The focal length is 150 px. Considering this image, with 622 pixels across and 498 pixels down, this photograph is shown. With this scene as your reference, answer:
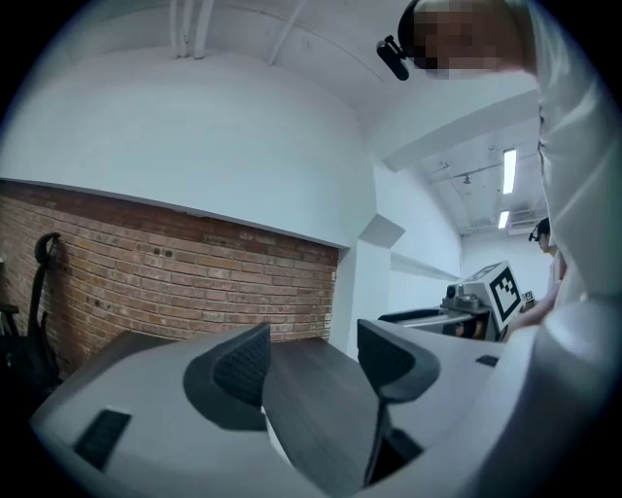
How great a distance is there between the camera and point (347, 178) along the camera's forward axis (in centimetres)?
105.8

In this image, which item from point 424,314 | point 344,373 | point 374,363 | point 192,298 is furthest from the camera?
point 192,298

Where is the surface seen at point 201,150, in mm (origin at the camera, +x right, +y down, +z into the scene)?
(-566, -518, 561)

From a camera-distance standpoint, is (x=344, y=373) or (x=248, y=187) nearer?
(x=344, y=373)

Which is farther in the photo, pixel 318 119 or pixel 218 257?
pixel 318 119

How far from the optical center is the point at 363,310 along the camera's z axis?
935 mm

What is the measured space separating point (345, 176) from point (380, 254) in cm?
66.4

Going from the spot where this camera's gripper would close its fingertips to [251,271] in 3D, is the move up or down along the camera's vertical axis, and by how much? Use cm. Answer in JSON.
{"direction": "down", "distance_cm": 6.9}

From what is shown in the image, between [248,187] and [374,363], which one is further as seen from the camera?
[248,187]

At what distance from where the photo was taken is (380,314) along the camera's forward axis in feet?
3.32

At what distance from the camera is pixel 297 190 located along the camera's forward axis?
83.1 cm

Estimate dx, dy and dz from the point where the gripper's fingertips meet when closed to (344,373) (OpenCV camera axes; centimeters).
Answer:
(14.6, 52.2, 44.3)

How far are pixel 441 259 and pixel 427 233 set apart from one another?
0.86 meters

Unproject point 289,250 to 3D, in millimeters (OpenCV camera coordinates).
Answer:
(-141, 0, 918)

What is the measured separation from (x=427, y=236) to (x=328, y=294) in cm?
180.0

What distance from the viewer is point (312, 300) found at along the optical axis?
3.184ft

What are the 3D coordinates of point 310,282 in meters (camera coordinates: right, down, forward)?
(-0.006, 0.218, 0.976)

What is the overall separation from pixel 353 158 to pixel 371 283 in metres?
1.06

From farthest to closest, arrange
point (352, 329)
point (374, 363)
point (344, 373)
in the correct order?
point (352, 329) > point (344, 373) > point (374, 363)

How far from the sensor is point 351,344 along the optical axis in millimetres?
862

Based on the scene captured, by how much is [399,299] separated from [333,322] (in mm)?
1044

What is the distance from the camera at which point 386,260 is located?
1.10 metres

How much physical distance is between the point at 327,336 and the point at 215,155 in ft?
4.44

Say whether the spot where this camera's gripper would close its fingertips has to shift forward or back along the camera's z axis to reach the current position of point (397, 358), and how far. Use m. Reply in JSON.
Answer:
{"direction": "back", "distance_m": 0.060}

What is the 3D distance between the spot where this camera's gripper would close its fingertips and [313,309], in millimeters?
929

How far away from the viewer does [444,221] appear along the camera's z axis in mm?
2579

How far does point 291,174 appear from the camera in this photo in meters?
0.81
